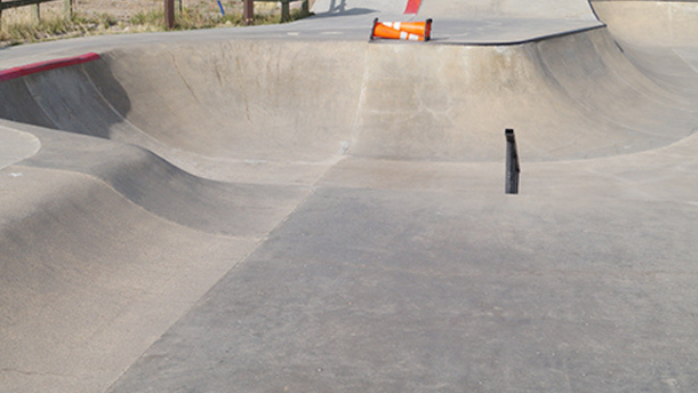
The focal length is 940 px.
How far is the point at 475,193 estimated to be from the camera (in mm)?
10582

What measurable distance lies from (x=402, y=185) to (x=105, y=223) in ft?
16.4

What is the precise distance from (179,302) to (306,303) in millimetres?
919

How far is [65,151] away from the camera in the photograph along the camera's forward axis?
871 cm

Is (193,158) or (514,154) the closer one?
(514,154)

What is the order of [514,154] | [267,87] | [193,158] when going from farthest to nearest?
[267,87]
[193,158]
[514,154]

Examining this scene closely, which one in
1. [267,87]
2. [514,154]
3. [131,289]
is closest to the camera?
[131,289]

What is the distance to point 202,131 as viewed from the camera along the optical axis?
14341mm

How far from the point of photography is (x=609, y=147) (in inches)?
552

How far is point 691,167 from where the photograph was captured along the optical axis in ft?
41.6

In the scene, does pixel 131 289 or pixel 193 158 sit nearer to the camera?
pixel 131 289

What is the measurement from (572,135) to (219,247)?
7.77 meters

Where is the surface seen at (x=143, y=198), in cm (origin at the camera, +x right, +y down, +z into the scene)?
(-184, 1, 839)

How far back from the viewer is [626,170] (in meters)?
12.6

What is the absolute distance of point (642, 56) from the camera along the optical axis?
22.9 metres

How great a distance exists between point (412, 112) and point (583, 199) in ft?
15.0

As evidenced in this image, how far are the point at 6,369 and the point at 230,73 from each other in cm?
1073

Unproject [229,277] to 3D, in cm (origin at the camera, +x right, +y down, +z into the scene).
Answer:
(-94, 63, 736)

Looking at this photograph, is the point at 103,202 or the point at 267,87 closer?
the point at 103,202

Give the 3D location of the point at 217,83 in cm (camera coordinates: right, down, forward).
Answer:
(-216, -184, 1540)

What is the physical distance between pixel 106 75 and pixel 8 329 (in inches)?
351

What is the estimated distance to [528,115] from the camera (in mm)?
14401

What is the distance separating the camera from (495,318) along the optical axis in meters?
6.62
